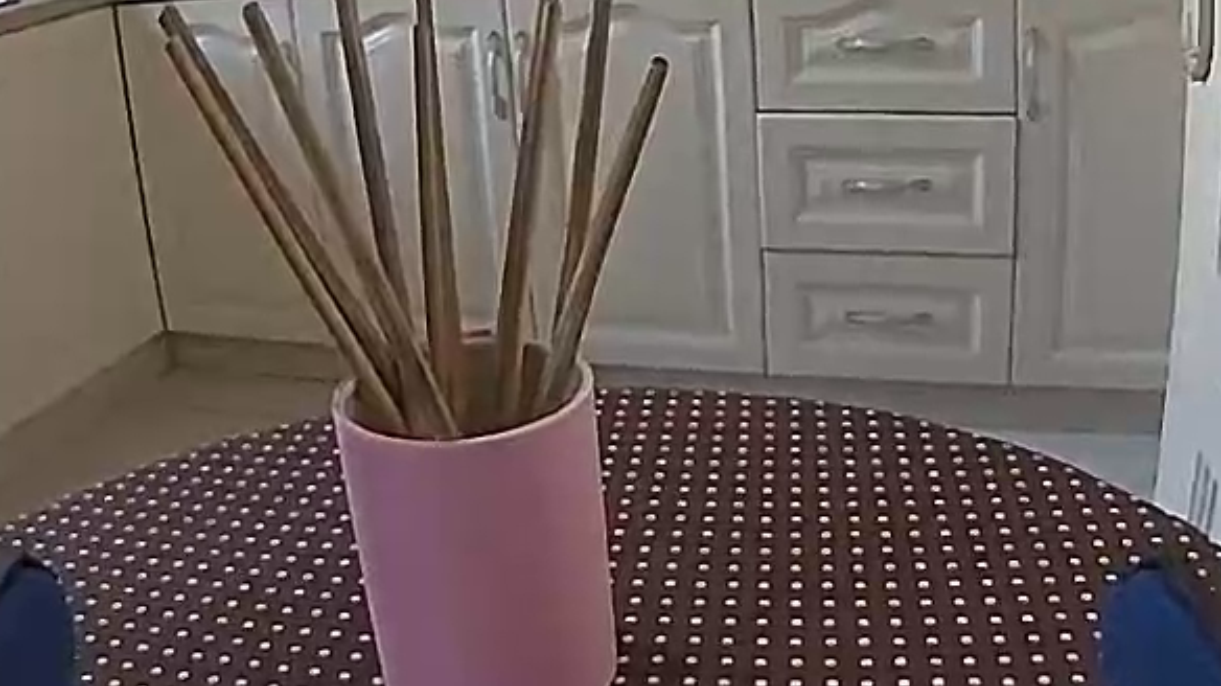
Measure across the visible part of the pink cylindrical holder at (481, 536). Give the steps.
Real size: about 7.4 cm
Edge pixels: (361, 569), (607, 545)
Size in the image = sqrt((607 - 361)^2 + (569 - 545)^2) = 247 px
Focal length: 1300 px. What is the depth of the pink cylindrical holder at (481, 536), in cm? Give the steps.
Depth = focal length * real size / size in the image = 1300 * 7.4 / 247 = 38.9 cm
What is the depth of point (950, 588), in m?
0.433
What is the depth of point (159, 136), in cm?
229.8
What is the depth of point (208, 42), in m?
2.220
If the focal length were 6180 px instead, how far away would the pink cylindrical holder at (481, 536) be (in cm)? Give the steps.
Depth = focal length * real size / size in the image = 6180 * 7.4 / 247 = 185.1 cm
